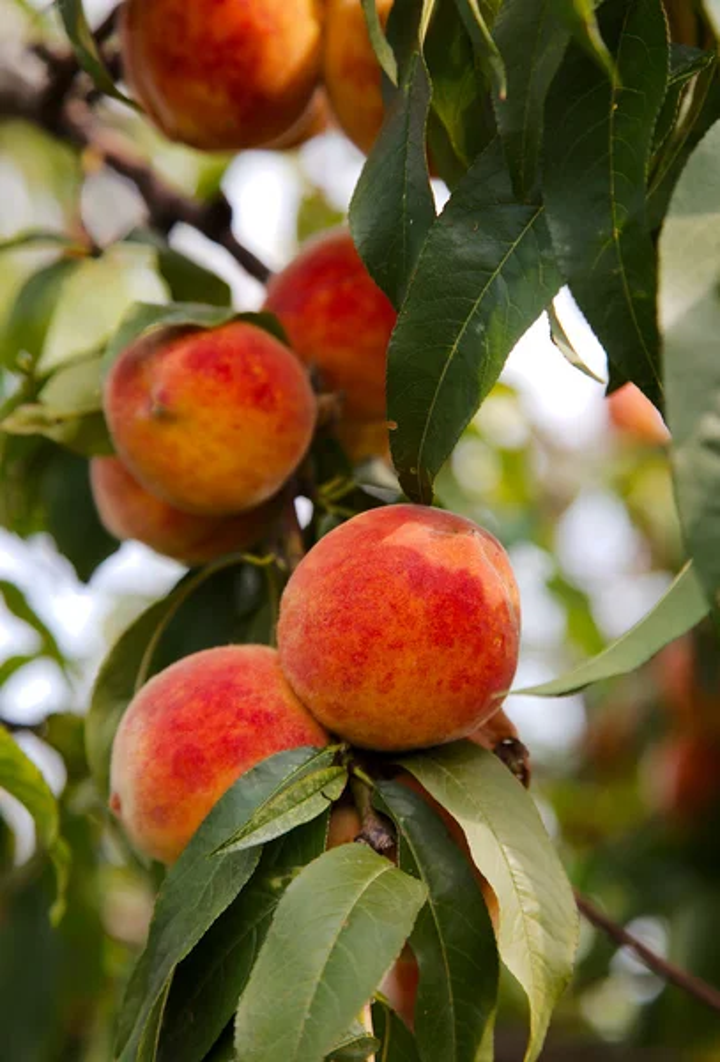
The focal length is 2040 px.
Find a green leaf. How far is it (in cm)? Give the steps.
Position in the image: (462, 315)
Endpoints: (405, 492), (501, 149)
Size in pixels = √((501 - 405)² + (492 - 149)²) = 356 px
Real size ≈ 9.9 cm
Depth = focal length × real size / size in pixels = 2040 × 9.9 / 356 = 56.7 cm
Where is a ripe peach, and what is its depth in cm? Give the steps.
Position in the image: (402, 629)
Endpoints: (326, 726), (478, 528)
Size in pixels = √((478 - 326)² + (726 - 528)²) = 250 px
Real size ≈ 7.0 cm
Depth = focal length × real size / size in pixels = 2040 × 7.0 / 250 = 57.1 cm
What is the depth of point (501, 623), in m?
0.58
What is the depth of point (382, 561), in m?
0.57
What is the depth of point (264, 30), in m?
0.71
